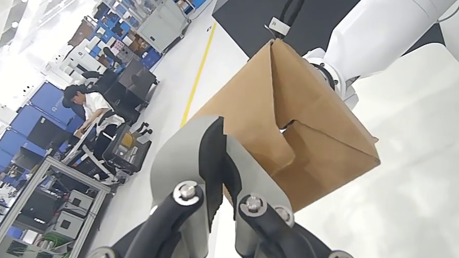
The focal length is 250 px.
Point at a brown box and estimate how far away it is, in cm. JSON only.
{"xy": [278, 106], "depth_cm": 14.3}
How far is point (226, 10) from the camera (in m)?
1.057
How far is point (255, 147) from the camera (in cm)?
14.6
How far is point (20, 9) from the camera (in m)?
6.518
